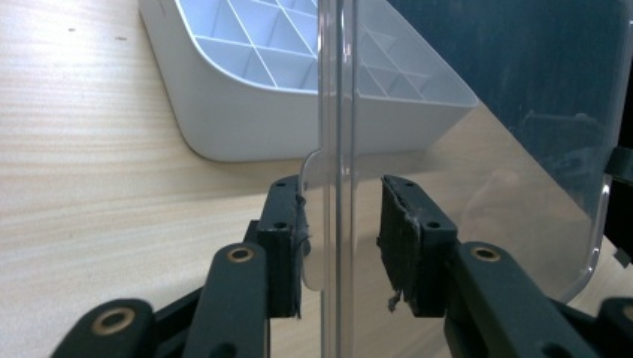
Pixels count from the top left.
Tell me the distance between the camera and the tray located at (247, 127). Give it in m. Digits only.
0.211
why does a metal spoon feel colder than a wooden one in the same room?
Metal conducts heat away from your hand faster than wood does.
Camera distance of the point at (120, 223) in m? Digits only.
0.179
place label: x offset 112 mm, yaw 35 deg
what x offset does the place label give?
112 mm
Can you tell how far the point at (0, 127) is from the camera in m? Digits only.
0.182
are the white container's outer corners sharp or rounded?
The outer corners are rounded.
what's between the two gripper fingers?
The edge of a clear plastic piece is between the fingers.
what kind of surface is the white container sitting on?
It's on a light wood-grain surface.
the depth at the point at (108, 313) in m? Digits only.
0.054
